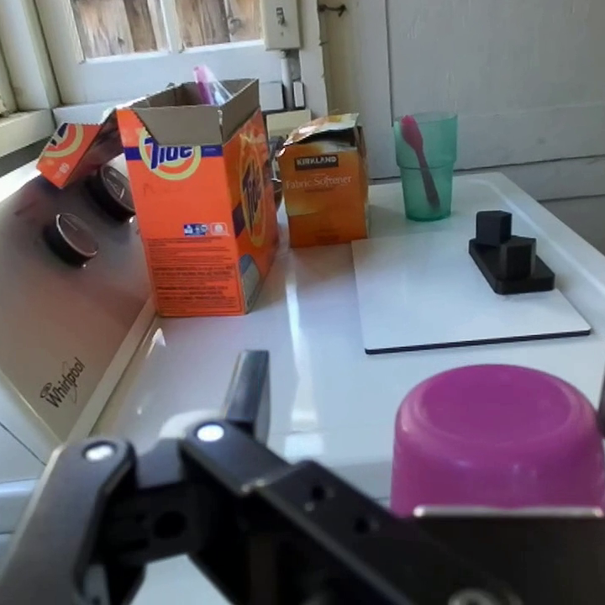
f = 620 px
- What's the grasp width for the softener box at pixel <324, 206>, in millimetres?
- 112 millimetres.
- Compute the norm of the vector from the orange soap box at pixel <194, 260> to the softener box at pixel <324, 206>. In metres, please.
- 0.236 metres.
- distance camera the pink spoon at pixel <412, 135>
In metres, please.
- 0.835 metres.
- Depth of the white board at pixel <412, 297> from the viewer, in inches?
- 25.1 inches.
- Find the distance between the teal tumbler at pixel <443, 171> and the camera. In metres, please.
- 0.861 metres.
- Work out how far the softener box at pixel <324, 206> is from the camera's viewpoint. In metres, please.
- 0.808 metres.
